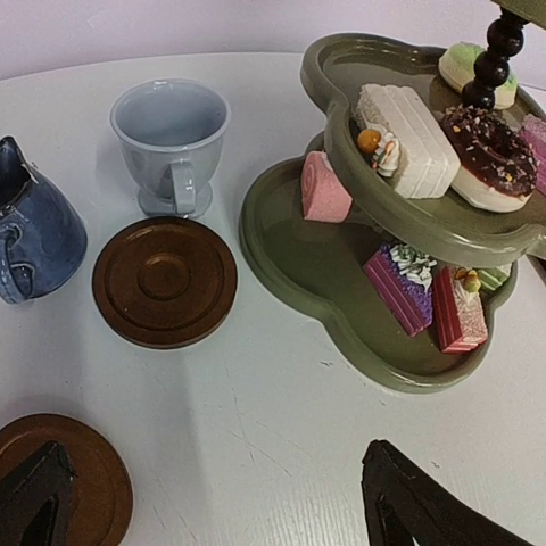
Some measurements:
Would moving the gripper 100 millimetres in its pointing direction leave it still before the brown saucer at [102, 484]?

no

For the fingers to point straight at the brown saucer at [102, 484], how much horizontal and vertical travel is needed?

74 millimetres left and 128 millimetres down

